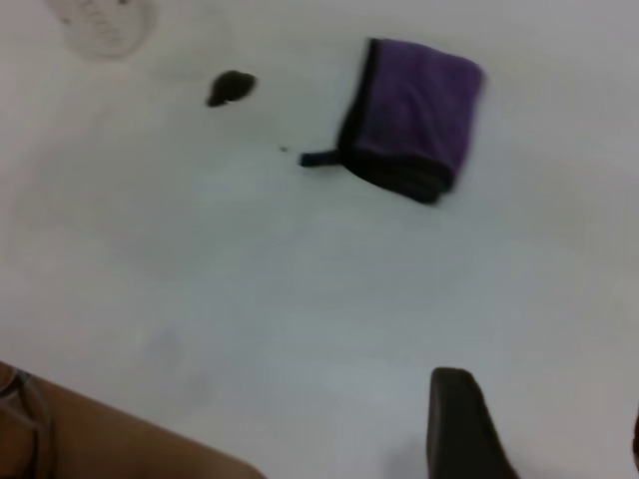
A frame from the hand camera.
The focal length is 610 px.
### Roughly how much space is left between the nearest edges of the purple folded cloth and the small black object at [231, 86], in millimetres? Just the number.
83

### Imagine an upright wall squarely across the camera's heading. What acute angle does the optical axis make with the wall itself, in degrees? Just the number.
19

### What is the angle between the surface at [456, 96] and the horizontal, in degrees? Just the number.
18

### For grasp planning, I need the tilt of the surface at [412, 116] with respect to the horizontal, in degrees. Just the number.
6

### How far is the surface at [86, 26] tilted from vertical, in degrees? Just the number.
8

